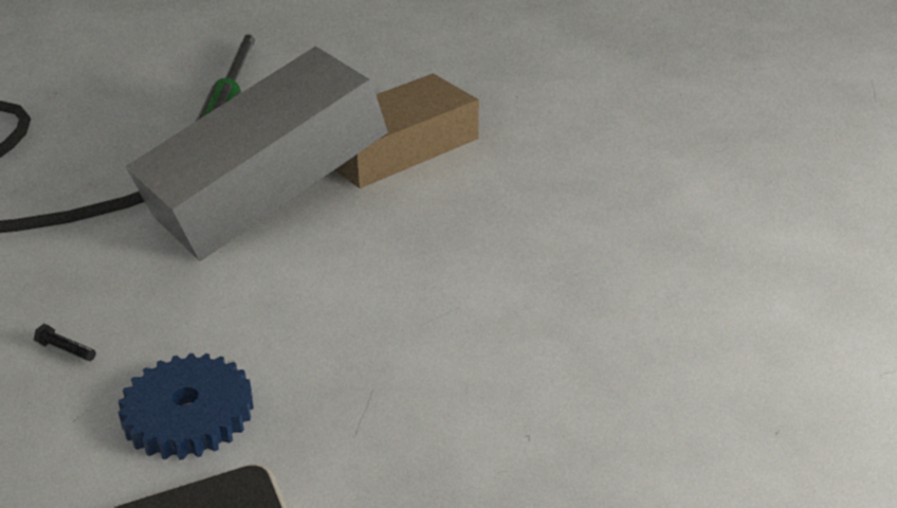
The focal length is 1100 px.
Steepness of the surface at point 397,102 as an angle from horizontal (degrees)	0 degrees
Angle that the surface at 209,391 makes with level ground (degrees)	0 degrees
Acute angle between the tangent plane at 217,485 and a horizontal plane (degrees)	0 degrees
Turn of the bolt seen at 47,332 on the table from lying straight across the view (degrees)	29 degrees
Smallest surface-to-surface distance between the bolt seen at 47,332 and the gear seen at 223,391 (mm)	31mm
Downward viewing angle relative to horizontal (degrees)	36 degrees
